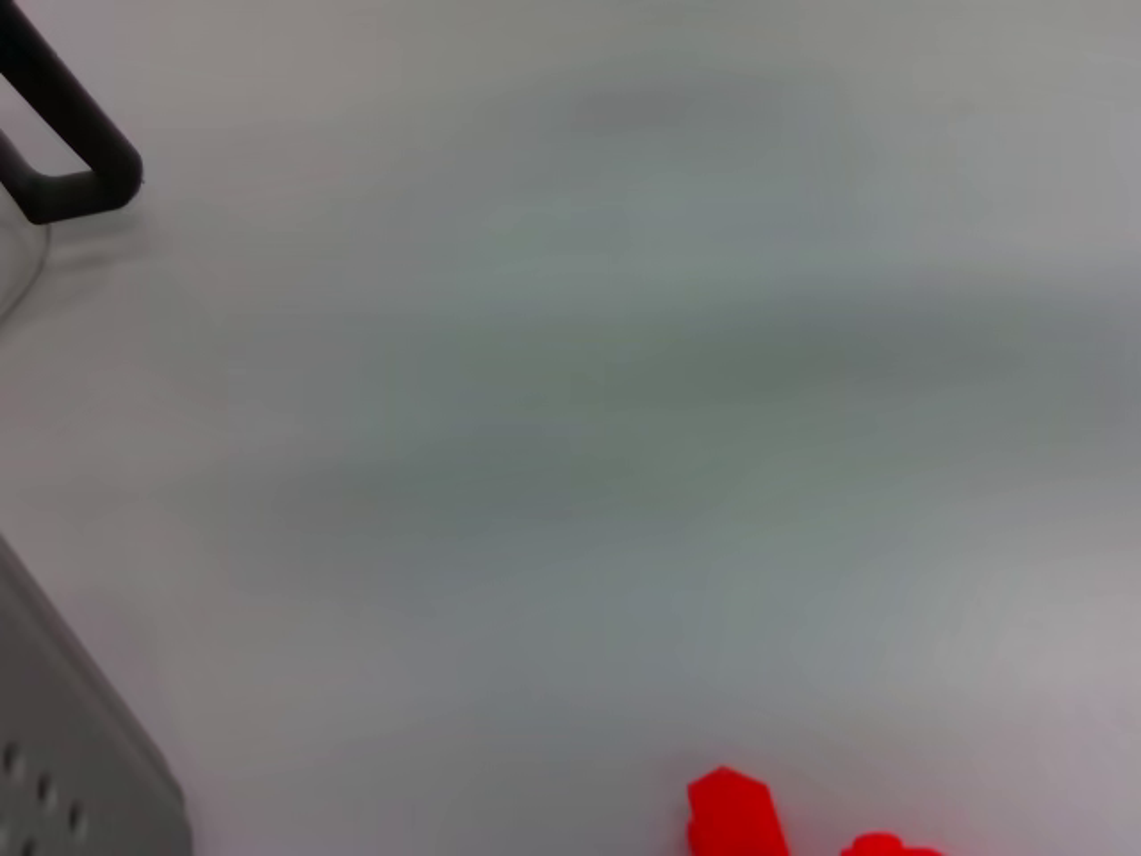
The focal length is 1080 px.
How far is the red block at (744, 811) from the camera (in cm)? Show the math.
Actual size ≈ 1.6 cm
Edges: (689, 811), (776, 811)
Apparent size = 776 - 689 = 87 px
Depth = focal length × actual size / apparent size = 1080 × 1.6 / 87 = 19.9 cm
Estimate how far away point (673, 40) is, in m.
0.420
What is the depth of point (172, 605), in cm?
26.9
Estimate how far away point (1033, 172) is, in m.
0.337
